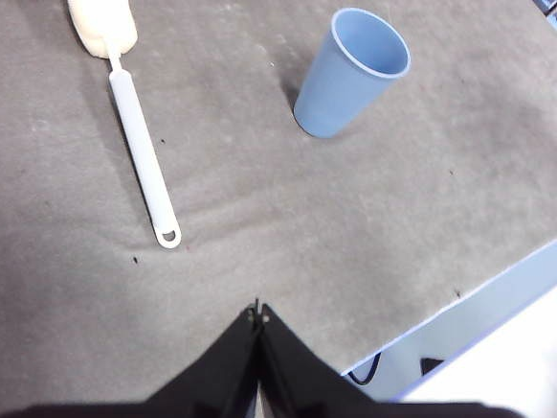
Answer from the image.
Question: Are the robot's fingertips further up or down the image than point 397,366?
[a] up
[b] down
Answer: a

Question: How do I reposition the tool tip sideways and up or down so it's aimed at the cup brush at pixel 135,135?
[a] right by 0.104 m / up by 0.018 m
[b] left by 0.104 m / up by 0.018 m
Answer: b

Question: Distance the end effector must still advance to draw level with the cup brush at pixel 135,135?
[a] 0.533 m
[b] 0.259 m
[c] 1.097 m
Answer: b

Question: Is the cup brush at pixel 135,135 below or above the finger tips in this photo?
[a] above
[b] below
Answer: a

